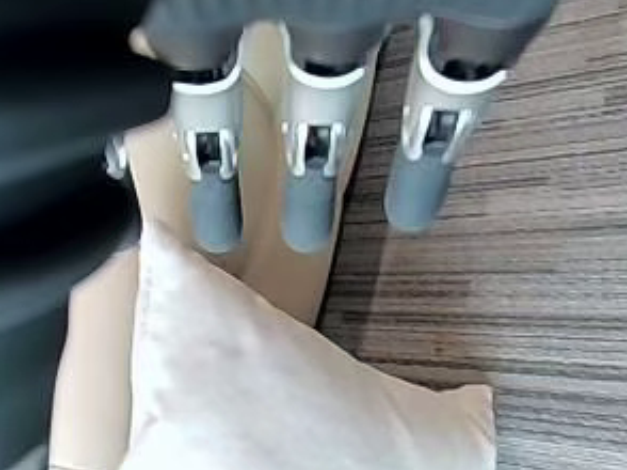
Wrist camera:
distance the spot at x=397, y=191 and the spot at x=327, y=63
A: 44 millimetres
B: 64 millimetres
A
What's the camera depth reading for the spot at x=69, y=406?
A: 440 millimetres
B: 945 millimetres
A
When you look at this photo, can you tell me which of the two, the spot at x=397, y=191 or the spot at x=446, y=216, is positioned farther away from the camera that took it?
A: the spot at x=446, y=216
B: the spot at x=397, y=191
A
The spot at x=173, y=253 from the spot at x=335, y=458, distance?
A: 99 millimetres
B: 53 millimetres
C: 184 millimetres
D: 28 millimetres
C
